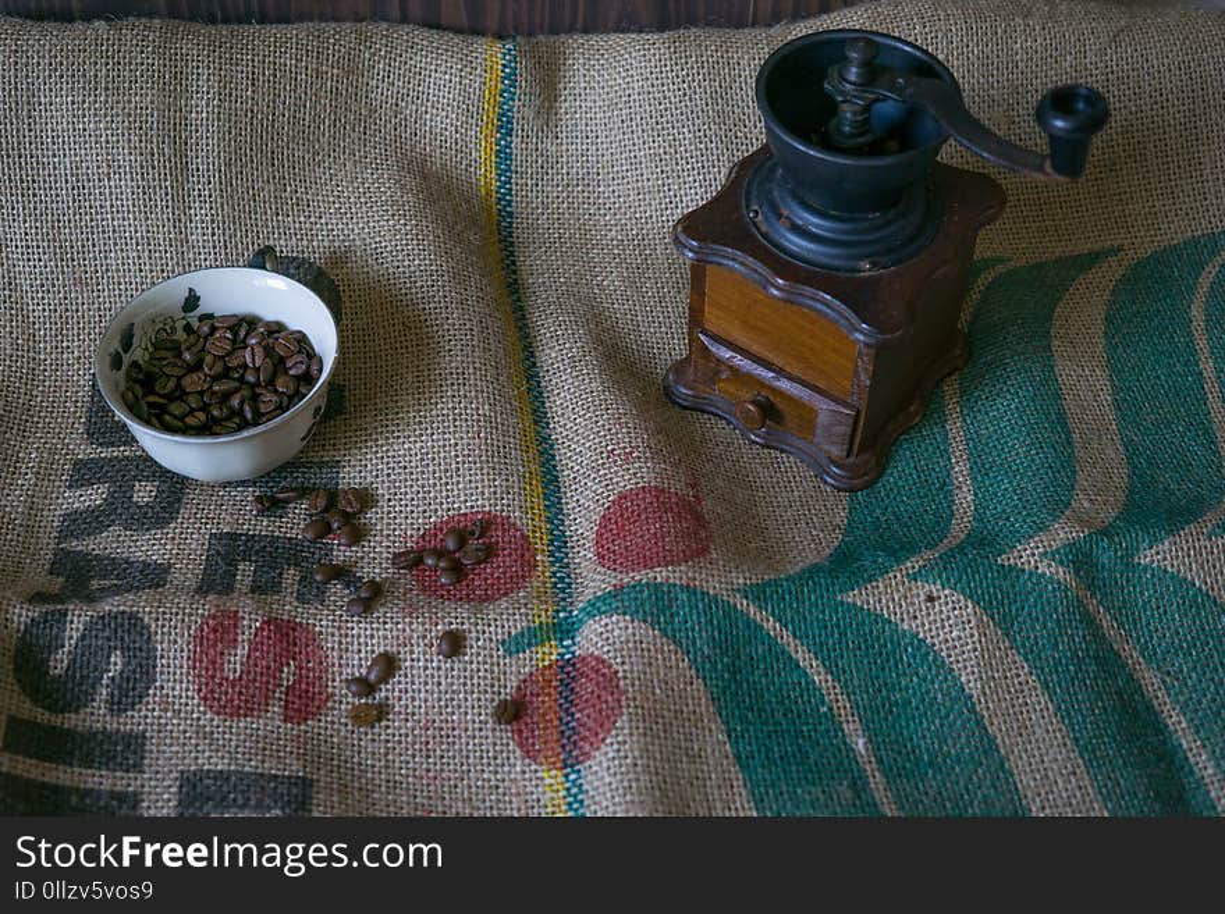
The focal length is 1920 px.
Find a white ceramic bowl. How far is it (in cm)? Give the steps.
Position in the image: (219, 301)
Edges: (166, 468), (269, 273)
Size in the image = sqrt((269 - 166)^2 + (468 - 273)^2) = 221 px
True size ≈ 9.7 cm
Depth = focal length * true size / size in the image = 1920 * 9.7 / 221 = 84.3 cm
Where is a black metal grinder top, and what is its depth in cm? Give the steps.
Position in the image: (881, 148)
Edges: (751, 175), (1107, 109)
Size in the image = sqrt((1107 - 751)^2 + (175 - 109)^2) = 362 px
True size ≈ 14.6 cm
Depth = focal length * true size / size in the image = 1920 * 14.6 / 362 = 77.4 cm
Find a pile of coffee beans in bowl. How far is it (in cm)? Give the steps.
Position in the image: (222, 376)
Edges: (123, 394), (320, 358)
Size in the image = sqrt((320 - 123)^2 + (394 - 358)^2) = 200 px
True size ≈ 8.8 cm
Depth = focal length * true size / size in the image = 1920 * 8.8 / 200 = 84.5 cm
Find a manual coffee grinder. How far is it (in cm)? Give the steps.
Position in the image: (848, 248)
Edges: (752, 440), (940, 64)
Size in the image = sqrt((940 - 752)^2 + (440 - 64)^2) = 420 px
True size ≈ 17.4 cm
Depth = focal length * true size / size in the image = 1920 * 17.4 / 420 = 79.5 cm
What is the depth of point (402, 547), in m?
0.827
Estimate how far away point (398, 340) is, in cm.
89.1
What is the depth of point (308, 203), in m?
0.928
